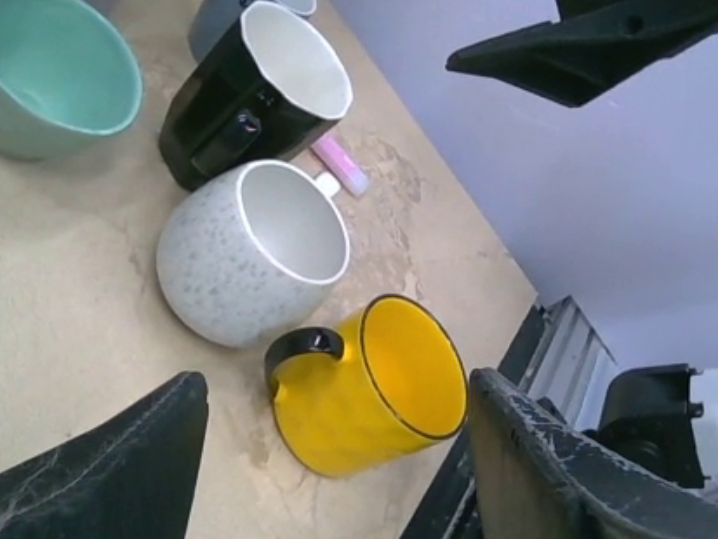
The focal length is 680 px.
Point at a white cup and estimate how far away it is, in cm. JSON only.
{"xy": [254, 247], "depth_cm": 33.5}
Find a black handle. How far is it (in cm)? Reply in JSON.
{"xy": [305, 341], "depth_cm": 34.7}
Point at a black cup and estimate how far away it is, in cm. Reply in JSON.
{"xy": [270, 89], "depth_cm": 36.4}
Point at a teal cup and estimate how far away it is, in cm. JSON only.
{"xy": [54, 77], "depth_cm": 38.0}
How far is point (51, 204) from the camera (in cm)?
36.4
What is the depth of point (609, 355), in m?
0.803
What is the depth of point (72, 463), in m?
0.092
